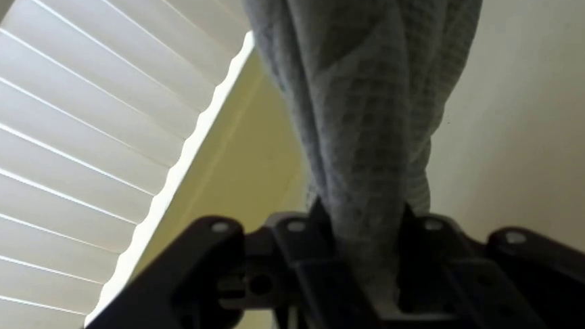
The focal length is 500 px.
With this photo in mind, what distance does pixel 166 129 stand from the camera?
310 mm

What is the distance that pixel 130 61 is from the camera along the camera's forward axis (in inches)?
11.01

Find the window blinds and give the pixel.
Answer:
[28, 209]

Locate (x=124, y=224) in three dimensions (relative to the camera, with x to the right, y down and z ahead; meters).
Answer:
(-0.106, 0.038, 0.308)

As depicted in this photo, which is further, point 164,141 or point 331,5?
point 164,141

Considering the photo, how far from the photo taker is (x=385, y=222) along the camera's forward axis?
0.419ft

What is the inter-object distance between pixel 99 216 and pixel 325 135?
216 millimetres

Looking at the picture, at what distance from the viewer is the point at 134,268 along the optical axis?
1.042ft

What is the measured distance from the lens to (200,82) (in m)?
0.318

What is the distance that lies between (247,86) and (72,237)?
0.148 m

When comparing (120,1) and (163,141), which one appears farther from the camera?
(163,141)

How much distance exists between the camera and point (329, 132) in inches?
4.76

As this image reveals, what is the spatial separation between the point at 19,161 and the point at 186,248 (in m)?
0.183

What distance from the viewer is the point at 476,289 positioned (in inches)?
3.85

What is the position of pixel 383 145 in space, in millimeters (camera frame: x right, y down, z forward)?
(22, -5, 121)

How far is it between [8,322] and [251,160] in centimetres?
18.0

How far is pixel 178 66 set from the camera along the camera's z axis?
0.303 m

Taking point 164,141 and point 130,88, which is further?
point 164,141
